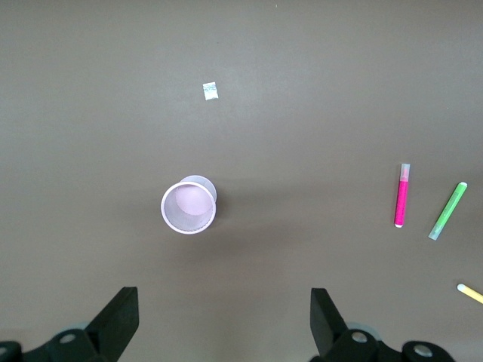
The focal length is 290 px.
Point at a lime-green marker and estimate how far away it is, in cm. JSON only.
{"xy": [462, 186], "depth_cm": 58.7}
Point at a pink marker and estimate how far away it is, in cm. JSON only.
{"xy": [404, 166], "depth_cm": 58.4}
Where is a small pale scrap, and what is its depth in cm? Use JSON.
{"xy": [210, 87], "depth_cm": 54.7}
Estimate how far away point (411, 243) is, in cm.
61.7
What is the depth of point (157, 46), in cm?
53.1
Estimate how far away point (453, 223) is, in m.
0.613
